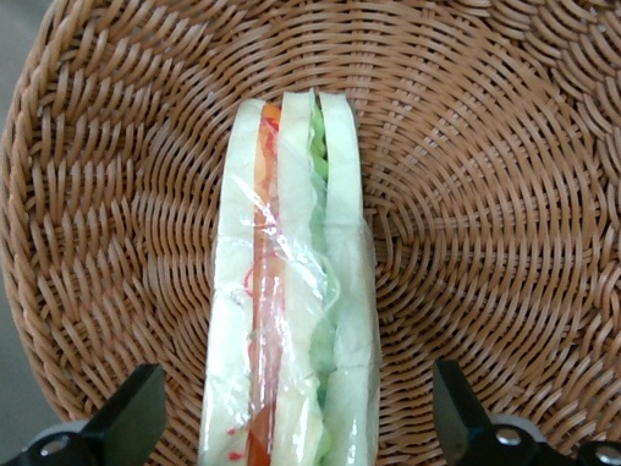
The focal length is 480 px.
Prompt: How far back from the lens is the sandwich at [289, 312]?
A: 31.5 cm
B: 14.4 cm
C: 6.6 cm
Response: B

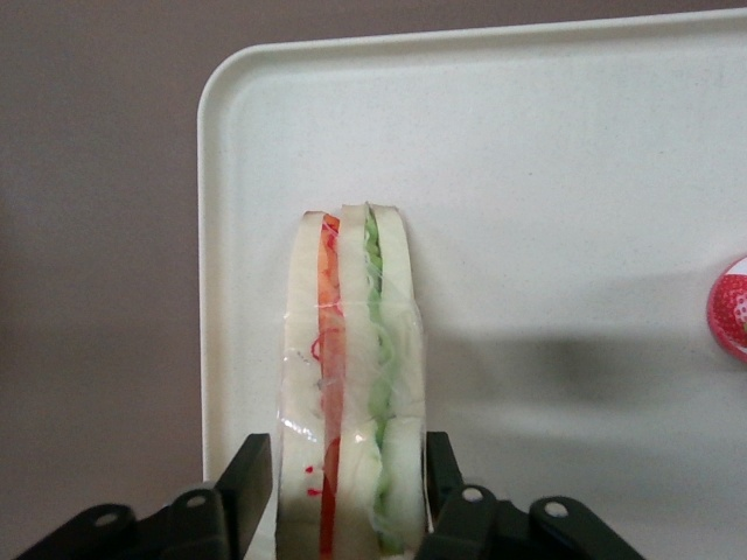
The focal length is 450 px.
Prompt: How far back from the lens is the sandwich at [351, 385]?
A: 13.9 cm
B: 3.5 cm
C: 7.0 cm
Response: A

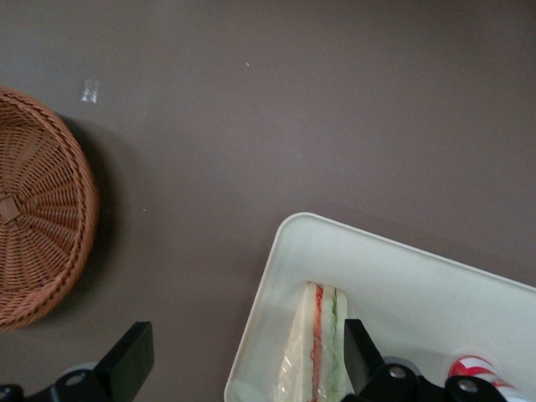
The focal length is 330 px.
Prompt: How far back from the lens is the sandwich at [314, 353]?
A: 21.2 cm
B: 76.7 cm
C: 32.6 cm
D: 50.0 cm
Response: C

